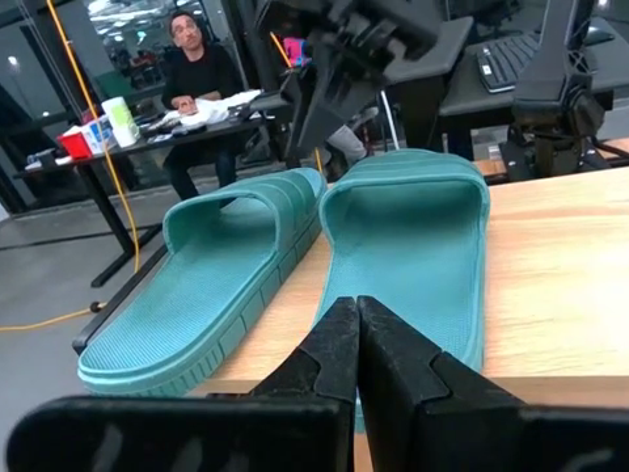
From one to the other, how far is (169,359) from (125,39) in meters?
3.865

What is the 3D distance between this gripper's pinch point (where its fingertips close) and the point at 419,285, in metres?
0.125

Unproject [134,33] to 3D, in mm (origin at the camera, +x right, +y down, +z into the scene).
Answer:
(-1439, -1616, 3379)

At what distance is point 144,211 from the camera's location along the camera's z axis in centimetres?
339.8

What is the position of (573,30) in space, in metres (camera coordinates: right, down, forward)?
(0.297, -0.235, 0.483)

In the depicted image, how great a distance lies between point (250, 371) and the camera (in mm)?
242

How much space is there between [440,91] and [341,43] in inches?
23.60

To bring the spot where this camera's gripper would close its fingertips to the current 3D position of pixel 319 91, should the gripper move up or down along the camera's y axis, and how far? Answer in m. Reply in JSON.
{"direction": "up", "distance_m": 0.132}

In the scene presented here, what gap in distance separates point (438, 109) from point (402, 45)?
0.593 metres

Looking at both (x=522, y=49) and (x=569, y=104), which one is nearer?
(x=569, y=104)

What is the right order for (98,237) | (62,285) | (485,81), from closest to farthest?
1. (485,81)
2. (62,285)
3. (98,237)

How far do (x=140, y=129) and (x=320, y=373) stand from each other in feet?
7.626

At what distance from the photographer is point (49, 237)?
11.695ft

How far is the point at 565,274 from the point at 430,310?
0.092m

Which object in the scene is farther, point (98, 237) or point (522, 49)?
point (98, 237)

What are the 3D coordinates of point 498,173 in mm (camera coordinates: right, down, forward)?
(283, -96, 651)

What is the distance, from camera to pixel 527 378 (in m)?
0.192

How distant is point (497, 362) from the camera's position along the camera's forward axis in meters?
0.202

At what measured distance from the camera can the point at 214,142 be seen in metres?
2.499

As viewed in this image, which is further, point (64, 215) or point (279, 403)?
point (64, 215)

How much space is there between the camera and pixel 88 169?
8.334 feet

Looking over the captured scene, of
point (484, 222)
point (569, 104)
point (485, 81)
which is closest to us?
point (484, 222)

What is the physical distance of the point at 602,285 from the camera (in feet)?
0.739

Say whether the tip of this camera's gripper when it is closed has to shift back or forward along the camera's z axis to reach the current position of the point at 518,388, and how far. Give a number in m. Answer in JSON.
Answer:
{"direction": "forward", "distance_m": 0.086}

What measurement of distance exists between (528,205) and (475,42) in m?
0.982

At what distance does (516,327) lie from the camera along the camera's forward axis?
8.53 inches

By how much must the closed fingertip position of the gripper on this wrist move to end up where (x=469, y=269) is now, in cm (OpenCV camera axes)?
(7.2, -0.2, 11.5)
